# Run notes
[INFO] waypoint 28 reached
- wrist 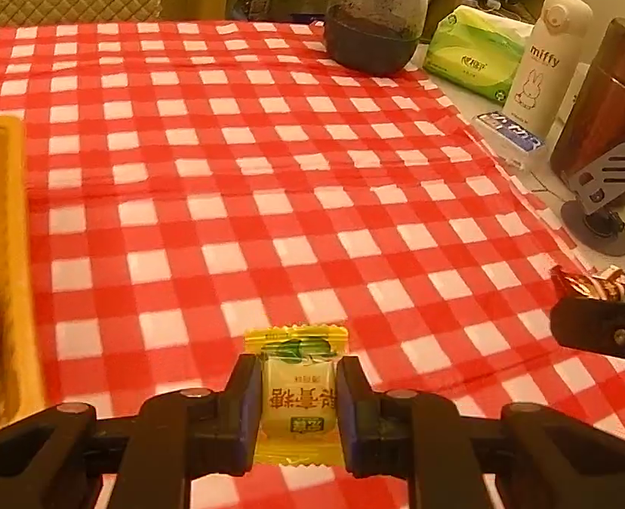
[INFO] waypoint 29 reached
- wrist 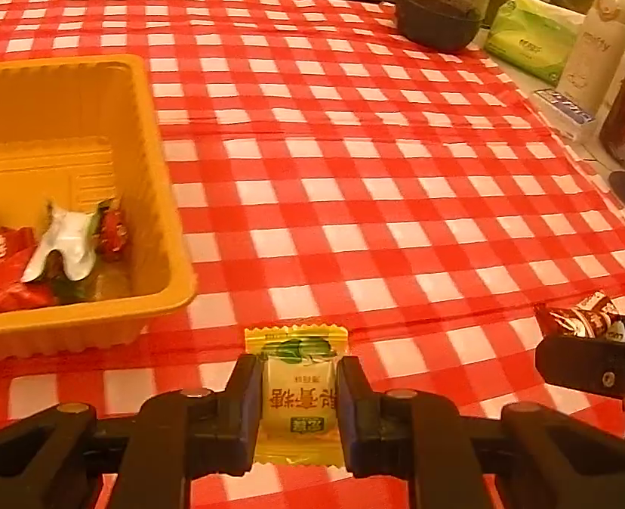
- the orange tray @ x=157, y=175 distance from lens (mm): 333
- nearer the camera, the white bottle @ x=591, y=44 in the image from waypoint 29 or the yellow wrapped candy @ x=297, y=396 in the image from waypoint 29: yellow wrapped candy
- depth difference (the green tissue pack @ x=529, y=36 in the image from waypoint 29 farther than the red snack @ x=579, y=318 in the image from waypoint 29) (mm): 548
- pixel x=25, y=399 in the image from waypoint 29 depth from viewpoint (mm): 275
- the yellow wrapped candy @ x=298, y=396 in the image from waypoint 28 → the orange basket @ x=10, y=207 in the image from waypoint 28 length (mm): 252
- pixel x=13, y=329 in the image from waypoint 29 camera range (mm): 238
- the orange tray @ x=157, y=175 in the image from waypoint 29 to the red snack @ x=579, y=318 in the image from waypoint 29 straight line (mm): 249
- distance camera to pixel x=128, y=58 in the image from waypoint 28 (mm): 618
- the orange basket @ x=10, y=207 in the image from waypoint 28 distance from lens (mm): 307
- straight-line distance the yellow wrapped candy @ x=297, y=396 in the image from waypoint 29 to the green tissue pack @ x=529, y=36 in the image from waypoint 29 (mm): 781
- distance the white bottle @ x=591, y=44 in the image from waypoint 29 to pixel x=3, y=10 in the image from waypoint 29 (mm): 776
